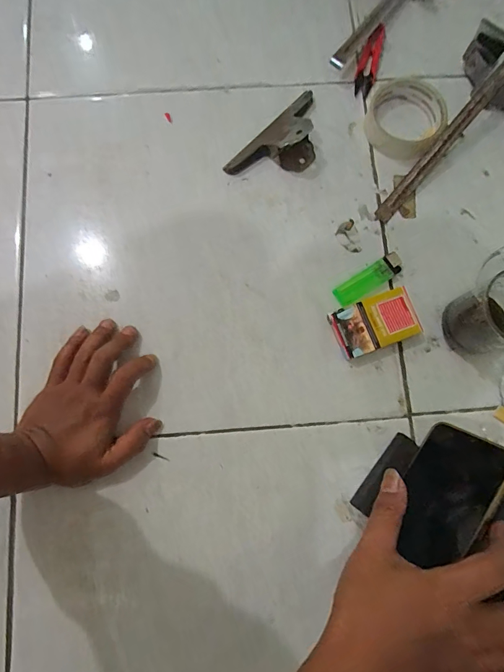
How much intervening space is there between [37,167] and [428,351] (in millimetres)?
476

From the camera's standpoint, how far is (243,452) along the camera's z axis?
0.38 m

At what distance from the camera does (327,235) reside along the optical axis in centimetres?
42.0

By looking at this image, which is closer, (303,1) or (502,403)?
(502,403)

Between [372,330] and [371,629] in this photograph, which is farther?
[372,330]

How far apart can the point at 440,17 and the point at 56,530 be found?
741mm

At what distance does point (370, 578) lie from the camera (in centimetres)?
26.0

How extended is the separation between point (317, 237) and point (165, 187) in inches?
7.18

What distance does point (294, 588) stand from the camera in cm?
35.8

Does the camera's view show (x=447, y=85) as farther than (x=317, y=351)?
Yes

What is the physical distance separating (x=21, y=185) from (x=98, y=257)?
122mm

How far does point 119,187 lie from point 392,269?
319mm

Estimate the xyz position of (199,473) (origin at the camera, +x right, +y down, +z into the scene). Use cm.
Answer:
(-5.3, 13.7, 37.8)

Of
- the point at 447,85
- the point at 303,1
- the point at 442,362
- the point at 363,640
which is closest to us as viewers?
the point at 363,640

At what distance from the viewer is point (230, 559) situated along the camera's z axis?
1.173 ft

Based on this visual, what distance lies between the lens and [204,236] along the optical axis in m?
0.42

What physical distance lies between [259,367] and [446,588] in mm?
232

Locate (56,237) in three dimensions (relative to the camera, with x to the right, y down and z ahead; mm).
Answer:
(-215, -108, 418)

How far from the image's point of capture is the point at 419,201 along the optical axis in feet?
1.39

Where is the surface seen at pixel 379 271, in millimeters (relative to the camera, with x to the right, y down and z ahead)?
(138, -69, 409)

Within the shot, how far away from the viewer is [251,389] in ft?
1.29

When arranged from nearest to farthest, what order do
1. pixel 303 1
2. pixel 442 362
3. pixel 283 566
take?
1. pixel 283 566
2. pixel 442 362
3. pixel 303 1

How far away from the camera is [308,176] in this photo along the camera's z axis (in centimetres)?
43.2
